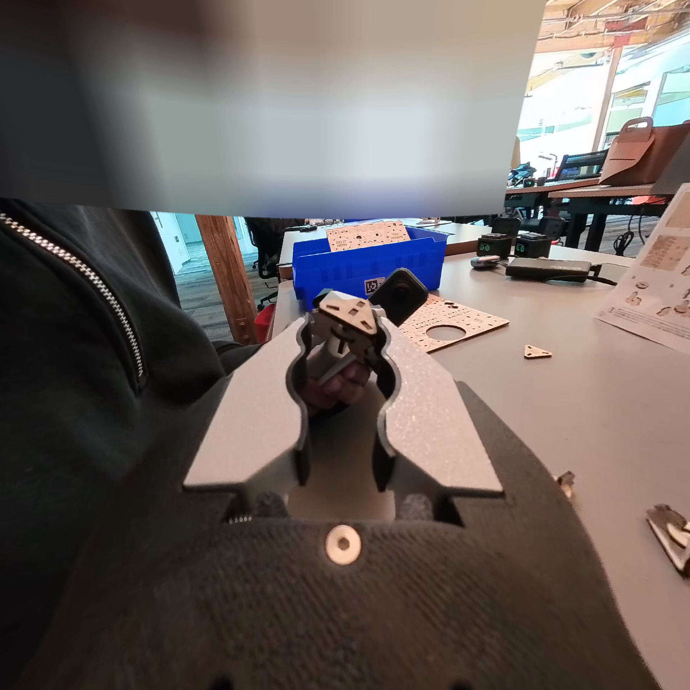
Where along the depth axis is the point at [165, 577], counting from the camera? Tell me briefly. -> The depth of the point at [165, 577] is 4.6 centimeters.
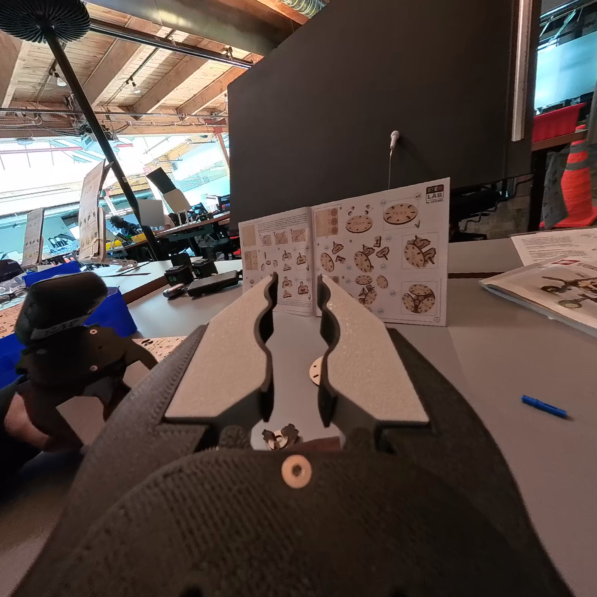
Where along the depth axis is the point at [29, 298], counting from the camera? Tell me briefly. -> The depth of the point at [29, 298] is 18.1 centimeters.
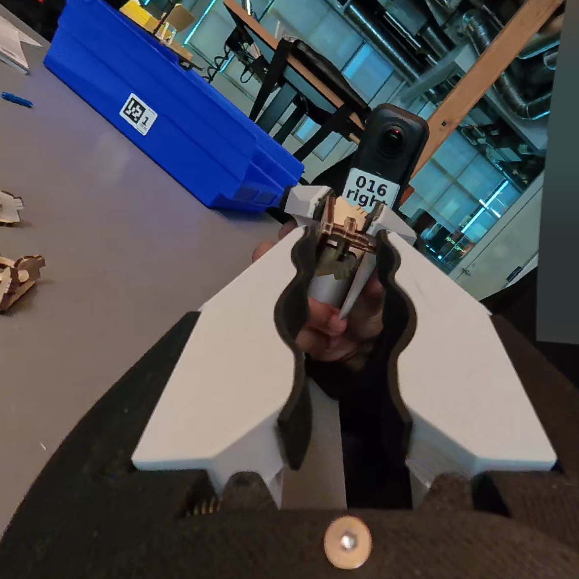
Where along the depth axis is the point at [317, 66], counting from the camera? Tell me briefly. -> The depth of the point at [317, 66] is 152.8 centimeters.
